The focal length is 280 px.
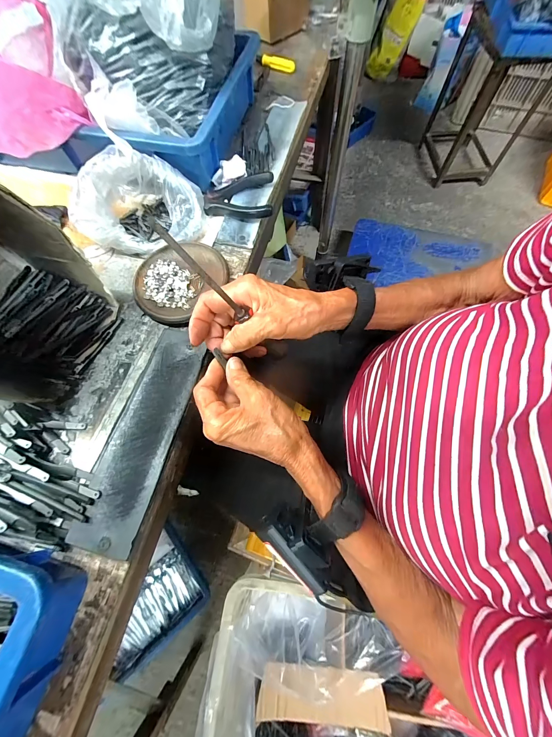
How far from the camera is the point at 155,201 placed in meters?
0.405

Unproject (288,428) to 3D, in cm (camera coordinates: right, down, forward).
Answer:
(1.0, 4.7, 21.8)

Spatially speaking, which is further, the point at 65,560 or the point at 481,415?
the point at 65,560

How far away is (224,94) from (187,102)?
0.052 meters

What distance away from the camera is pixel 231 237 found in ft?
1.224

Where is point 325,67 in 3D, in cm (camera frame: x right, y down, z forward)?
(9.5, -58.2, 54.3)

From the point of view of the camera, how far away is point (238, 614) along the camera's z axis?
0.460m

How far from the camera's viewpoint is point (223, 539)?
808 mm

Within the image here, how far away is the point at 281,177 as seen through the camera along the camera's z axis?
0.428 m

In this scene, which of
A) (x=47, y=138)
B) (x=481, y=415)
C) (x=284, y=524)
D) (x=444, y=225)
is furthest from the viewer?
(x=444, y=225)

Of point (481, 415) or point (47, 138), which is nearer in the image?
point (481, 415)

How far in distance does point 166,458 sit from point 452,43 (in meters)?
2.125

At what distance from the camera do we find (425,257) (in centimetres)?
100.9

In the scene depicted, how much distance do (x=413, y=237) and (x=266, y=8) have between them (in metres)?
0.748

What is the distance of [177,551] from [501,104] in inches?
89.42

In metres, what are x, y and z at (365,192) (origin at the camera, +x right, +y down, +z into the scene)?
(0.423, -0.829, 1.326)

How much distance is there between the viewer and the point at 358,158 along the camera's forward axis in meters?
1.406

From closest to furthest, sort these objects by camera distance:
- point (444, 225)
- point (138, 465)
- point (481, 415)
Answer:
point (481, 415), point (138, 465), point (444, 225)

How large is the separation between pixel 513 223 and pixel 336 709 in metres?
1.659

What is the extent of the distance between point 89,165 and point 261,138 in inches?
10.19

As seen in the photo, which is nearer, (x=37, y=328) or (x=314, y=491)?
(x=314, y=491)

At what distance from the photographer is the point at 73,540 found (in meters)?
0.238

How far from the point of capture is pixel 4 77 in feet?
0.944
